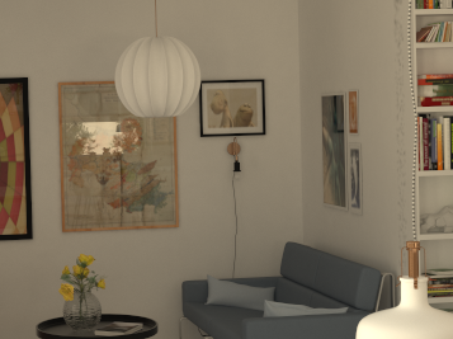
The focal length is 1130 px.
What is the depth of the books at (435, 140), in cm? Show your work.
Opposite edges: (435, 118), (435, 169)
Actual size ≈ 28.4 cm
Apparent size = 169 − 118 = 51 px
Depth = focal length × actual size / apparent size = 1130 × 28.4 / 51 = 629.3 cm
